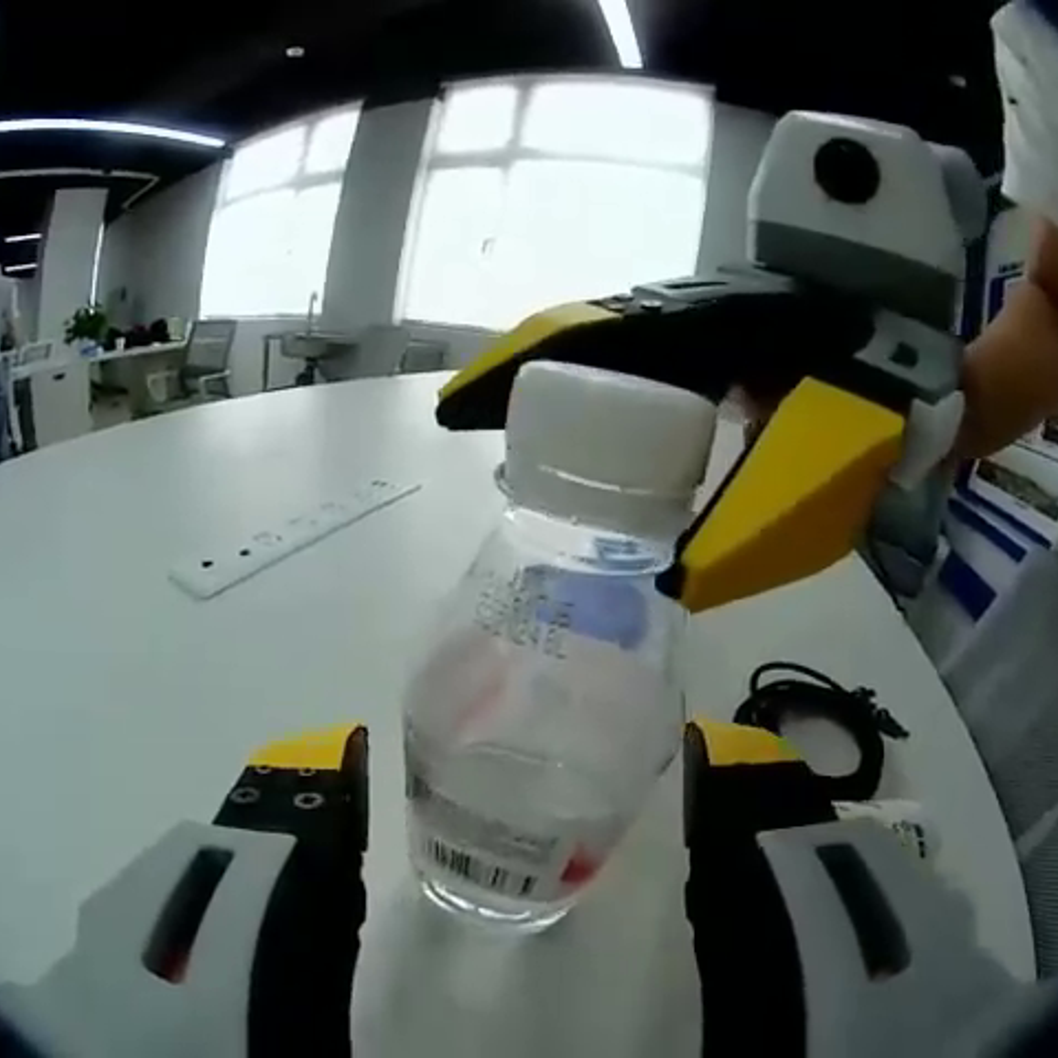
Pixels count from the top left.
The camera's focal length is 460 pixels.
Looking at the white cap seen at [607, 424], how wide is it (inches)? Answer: 0.8 in
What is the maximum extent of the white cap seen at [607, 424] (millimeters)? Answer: 30 mm
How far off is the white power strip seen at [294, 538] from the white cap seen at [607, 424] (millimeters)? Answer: 356 mm
